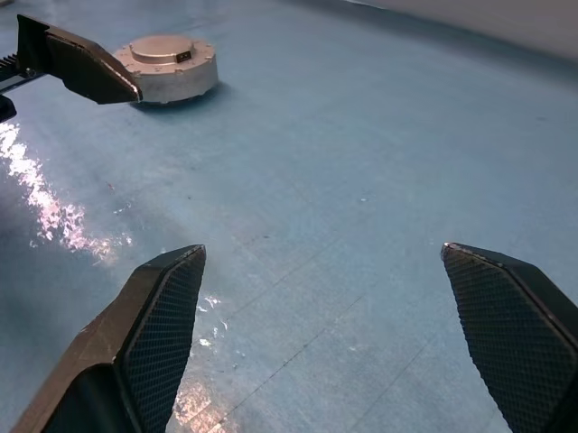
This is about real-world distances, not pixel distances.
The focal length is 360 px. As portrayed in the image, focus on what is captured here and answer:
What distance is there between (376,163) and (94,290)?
21.7 centimetres

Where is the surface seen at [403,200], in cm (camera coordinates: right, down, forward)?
(8.4, -1.1, 25.3)

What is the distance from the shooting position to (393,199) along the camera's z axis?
0.832ft

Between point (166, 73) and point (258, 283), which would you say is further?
point (166, 73)

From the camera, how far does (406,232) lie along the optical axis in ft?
0.754

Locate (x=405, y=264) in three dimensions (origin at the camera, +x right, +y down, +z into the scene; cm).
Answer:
(7.1, 2.9, 21.1)

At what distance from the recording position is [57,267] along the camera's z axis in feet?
0.695

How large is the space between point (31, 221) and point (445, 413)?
0.270 meters

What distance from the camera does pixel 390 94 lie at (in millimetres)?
379

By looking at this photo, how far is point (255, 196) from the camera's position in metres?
0.258

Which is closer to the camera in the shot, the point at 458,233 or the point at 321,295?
the point at 321,295

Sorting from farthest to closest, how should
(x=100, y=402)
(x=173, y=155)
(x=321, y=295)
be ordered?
(x=173, y=155) > (x=321, y=295) > (x=100, y=402)

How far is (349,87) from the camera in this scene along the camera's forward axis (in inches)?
15.36

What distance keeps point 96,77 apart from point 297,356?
0.168 m

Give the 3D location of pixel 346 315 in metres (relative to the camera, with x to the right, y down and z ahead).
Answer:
(0.032, 0.052, 0.187)

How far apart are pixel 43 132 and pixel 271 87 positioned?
0.227 meters

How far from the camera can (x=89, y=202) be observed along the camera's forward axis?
25.4 centimetres

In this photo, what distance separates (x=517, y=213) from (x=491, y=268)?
19.8 centimetres

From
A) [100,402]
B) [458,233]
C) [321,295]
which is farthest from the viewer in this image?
[458,233]

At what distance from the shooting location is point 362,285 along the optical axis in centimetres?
20.0

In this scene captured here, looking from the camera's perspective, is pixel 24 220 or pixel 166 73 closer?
pixel 24 220

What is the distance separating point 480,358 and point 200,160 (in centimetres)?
25.0

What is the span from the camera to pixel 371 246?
222 millimetres
